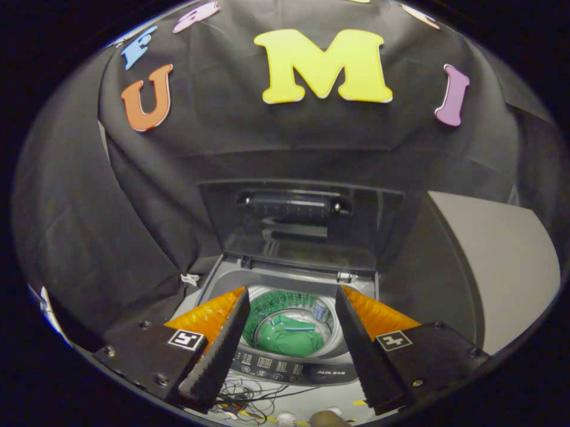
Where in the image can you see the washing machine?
(291, 332)

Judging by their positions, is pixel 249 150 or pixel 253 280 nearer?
pixel 253 280

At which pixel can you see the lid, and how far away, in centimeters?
(300,225), 34.7 centimeters

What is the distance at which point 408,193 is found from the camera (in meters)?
0.569

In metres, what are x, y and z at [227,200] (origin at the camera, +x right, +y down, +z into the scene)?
(-0.108, -0.029, 0.345)

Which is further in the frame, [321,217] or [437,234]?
[321,217]

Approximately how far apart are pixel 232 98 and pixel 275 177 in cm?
33.4

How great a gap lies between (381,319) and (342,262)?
0.934 ft

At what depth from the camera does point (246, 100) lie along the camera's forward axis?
456mm

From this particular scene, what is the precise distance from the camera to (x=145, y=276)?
0.855 metres

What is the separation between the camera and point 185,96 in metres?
0.445

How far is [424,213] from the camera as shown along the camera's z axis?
0.249 metres

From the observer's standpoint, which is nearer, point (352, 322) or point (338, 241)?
point (352, 322)

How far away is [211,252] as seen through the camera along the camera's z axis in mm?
1073

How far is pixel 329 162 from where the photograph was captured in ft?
1.827

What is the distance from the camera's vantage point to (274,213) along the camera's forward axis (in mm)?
340

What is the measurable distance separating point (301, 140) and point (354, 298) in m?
0.513

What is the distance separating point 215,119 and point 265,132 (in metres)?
0.176

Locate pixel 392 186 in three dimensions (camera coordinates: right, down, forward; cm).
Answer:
(36.0, -10.7, 56.9)
